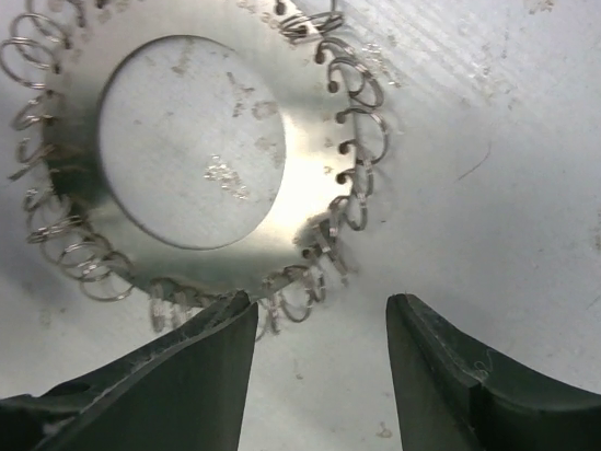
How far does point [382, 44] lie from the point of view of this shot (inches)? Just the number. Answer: 6.8
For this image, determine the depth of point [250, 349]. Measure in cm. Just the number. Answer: 14.3
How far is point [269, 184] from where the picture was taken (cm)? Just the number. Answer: 19.5
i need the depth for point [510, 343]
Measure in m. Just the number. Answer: 0.183
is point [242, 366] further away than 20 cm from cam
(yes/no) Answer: no
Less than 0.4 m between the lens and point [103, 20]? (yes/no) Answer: yes
